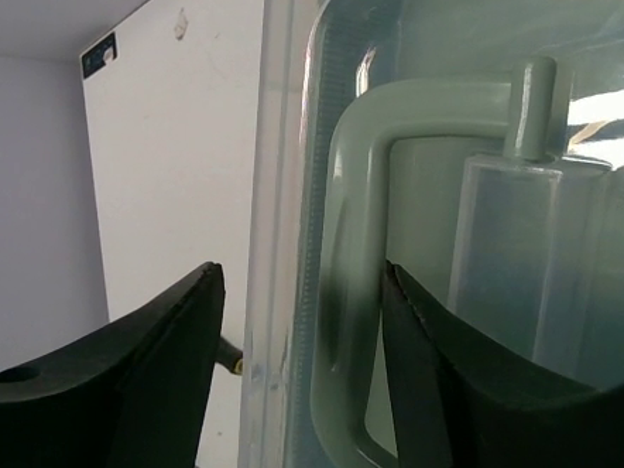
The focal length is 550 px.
Question: Would pixel (52,218) be farther from the viewpoint than pixel (229,147)?
Answer: Yes

Question: Distance of pixel (444,465) relative to pixel (86,79)? No need to be exact.
Answer: ~81 cm

Question: Please compute the straight-line distance between pixel (420,129) and pixel (229,147). No need to be exact.
Answer: ~43 cm

Question: What is the distance between the camera and pixel (261,75)? No need to be exact.
Answer: ~50 cm

Question: Say the depth of pixel (444,465). No need to be exact.
Answer: ~7 cm

Question: How long would a straight line from pixel (261,75) to pixel (96,68) be? No need to be exact.
Answer: ~35 cm

Question: Is pixel (420,129) more in the foreground than pixel (96,68)?
Answer: Yes

